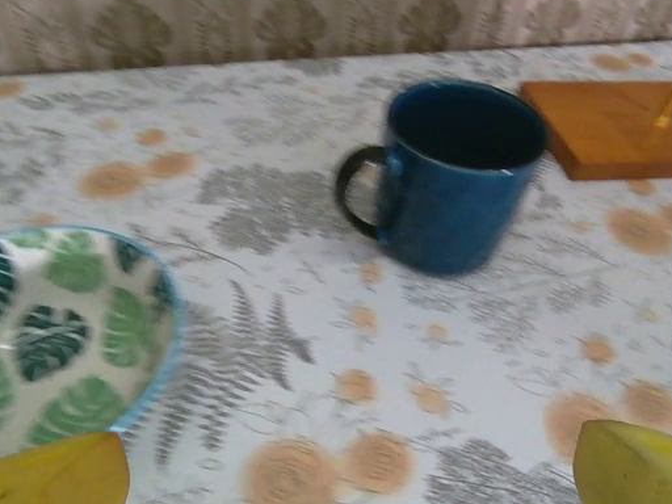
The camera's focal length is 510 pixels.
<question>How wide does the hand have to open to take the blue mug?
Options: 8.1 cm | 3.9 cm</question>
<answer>8.1 cm</answer>
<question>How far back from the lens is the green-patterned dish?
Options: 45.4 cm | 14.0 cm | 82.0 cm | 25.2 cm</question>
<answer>25.2 cm</answer>
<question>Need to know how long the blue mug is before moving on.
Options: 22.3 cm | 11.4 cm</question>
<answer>11.4 cm</answer>
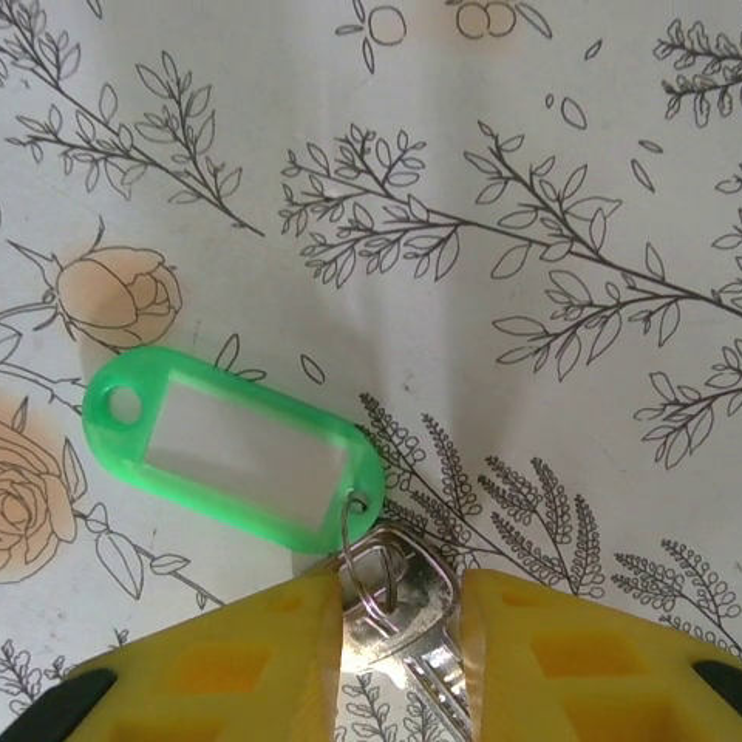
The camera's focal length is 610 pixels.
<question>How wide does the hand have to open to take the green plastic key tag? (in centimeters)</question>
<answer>2.2 cm</answer>
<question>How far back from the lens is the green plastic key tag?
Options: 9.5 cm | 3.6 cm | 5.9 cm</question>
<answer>9.5 cm</answer>
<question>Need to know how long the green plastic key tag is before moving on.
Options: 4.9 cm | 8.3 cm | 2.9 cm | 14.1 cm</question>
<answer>4.9 cm</answer>
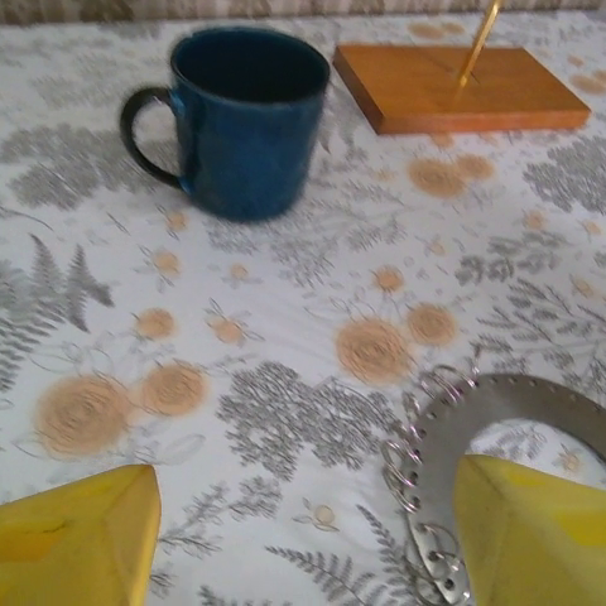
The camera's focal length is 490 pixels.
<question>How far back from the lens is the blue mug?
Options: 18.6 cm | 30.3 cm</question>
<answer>30.3 cm</answer>
